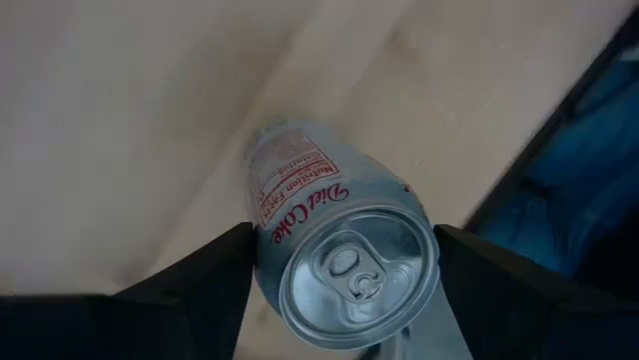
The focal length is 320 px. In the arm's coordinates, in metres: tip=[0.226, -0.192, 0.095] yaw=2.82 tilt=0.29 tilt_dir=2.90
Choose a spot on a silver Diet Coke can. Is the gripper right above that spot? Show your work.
Silver Diet Coke can: pixel (329, 240)
Going straight down, the gripper lands at: (351, 239)
Offset right in the image ≈ -0.010 m
Offset up in the image ≈ 0.006 m
Image right, in the arm's axes = (cos(yaw), sin(yaw)) = (cos(2.82), sin(2.82)) = (-0.949, 0.316)
Image up, in the arm's axes = (-sin(yaw), cos(yaw)) = (-0.316, -0.949)
Move = offset right * image right + offset up * image up = -0.010 * (-0.949, 0.316) + 0.006 * (-0.316, -0.949) = (0.008, -0.009) m
New position = tip + move = (0.226, -0.192) + (0.008, -0.009) = (0.234, -0.201) m
Distance to move = sqrt(0.008^2 + (-0.009)^2) = 0.012 m
Lined up (within 0.02 m)? 0.012 < 0.02, so yes
